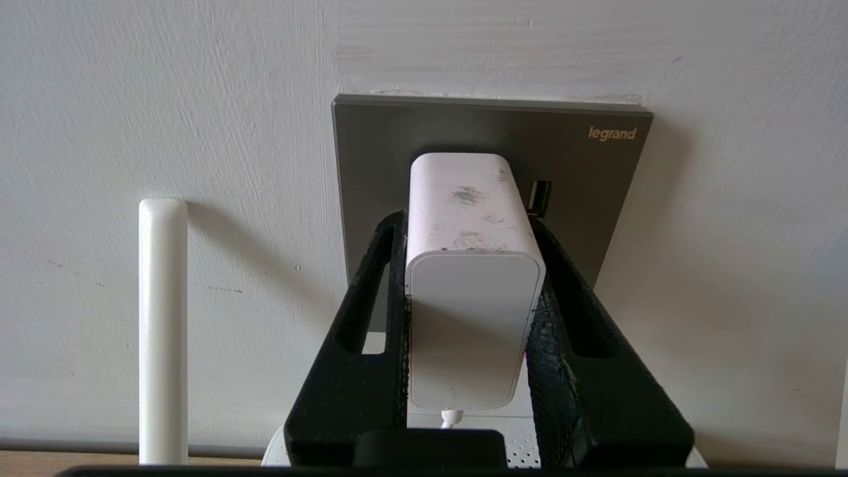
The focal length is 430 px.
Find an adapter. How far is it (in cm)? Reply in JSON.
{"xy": [472, 265], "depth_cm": 9.2}
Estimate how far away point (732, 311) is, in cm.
16.5
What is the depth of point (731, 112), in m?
0.121
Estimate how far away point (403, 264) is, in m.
0.105
